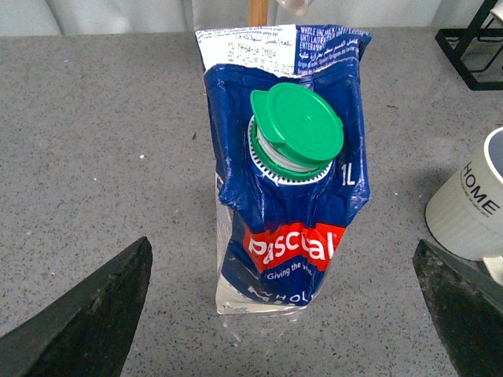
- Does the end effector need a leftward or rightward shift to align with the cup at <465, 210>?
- Right.
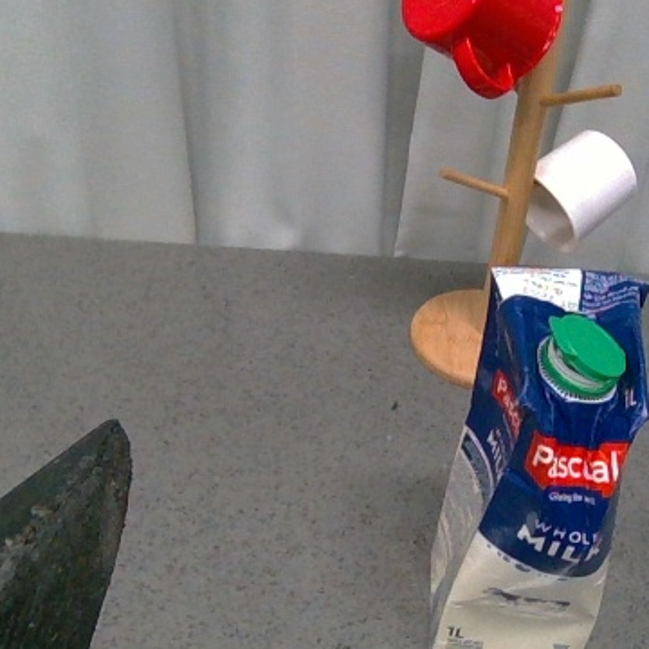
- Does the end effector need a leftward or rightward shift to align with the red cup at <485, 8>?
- Right.
